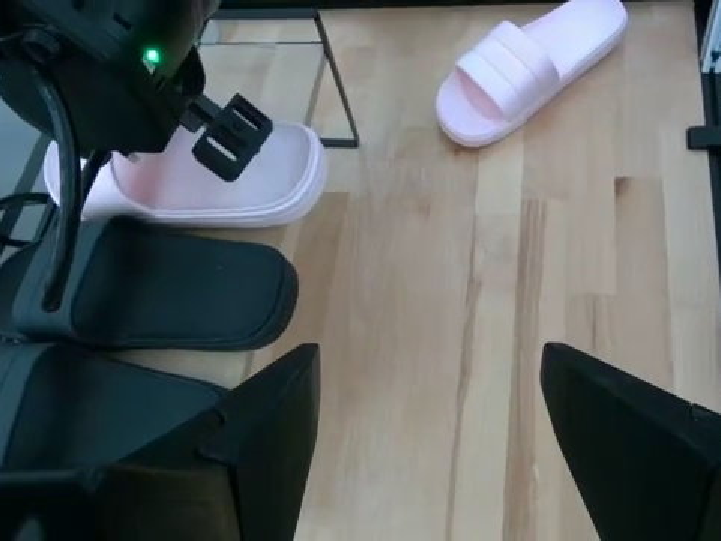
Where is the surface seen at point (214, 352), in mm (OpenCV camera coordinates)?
(-99, 56, 336)

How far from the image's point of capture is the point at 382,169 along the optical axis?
1.830 ft

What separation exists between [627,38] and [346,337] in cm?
48.3

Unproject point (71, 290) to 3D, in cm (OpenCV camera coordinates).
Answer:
(-18.7, 1.3, 32.4)

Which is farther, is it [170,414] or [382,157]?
[382,157]

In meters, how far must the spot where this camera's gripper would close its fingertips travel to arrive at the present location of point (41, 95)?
0.198

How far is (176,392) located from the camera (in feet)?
1.028

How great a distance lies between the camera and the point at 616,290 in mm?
455

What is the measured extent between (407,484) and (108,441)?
0.815ft

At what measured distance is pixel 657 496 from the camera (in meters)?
0.066

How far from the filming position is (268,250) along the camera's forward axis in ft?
1.113

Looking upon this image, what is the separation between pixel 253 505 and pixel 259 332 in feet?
0.835

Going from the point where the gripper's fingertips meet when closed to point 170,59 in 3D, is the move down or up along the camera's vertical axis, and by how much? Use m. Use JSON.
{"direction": "up", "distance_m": 0.109}

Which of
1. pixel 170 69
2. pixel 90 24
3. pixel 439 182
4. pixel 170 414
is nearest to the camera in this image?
pixel 90 24

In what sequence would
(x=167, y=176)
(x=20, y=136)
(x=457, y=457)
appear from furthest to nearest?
(x=20, y=136) → (x=457, y=457) → (x=167, y=176)

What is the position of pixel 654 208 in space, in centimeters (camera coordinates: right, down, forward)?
(29.9, -6.3, 47.7)

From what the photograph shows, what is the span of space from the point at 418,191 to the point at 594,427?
1.546ft

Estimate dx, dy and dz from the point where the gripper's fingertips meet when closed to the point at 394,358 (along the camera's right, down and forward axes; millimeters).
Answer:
(18, 66, 366)

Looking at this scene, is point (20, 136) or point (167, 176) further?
point (20, 136)

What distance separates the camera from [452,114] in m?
0.535

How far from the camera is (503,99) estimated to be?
20.01 inches

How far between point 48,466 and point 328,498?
225 millimetres

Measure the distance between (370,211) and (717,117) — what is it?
1.273ft

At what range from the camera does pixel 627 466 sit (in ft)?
0.238

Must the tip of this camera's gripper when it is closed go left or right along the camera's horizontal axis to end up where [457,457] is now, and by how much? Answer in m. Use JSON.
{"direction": "right", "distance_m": 0.071}

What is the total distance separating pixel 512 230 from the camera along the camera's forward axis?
49.9 cm

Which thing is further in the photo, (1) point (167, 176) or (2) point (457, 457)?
(2) point (457, 457)
